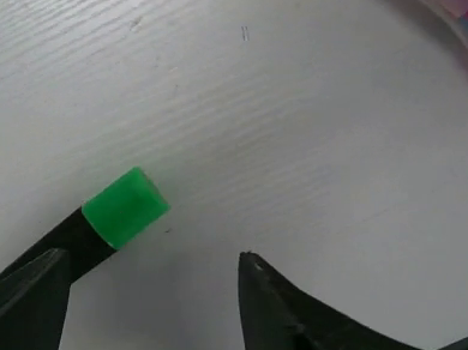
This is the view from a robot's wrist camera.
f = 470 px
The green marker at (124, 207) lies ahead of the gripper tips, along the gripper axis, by 2.2 inches.
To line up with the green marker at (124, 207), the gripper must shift left.
